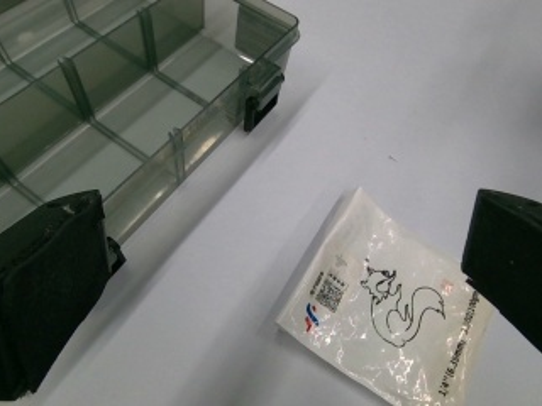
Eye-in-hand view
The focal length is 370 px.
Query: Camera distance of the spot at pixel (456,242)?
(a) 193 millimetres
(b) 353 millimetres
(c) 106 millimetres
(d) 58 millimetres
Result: (a)
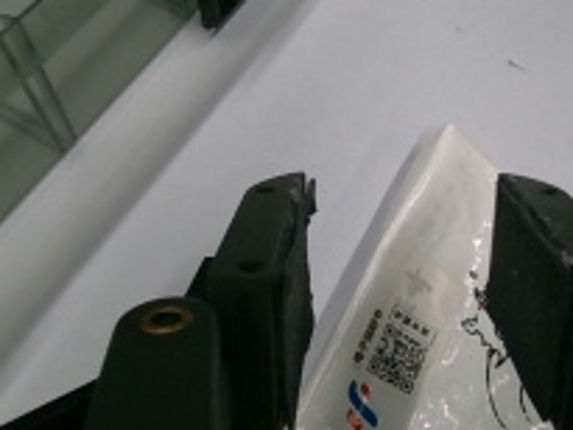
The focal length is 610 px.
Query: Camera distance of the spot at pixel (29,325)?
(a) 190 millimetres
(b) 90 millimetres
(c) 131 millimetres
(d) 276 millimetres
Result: (c)
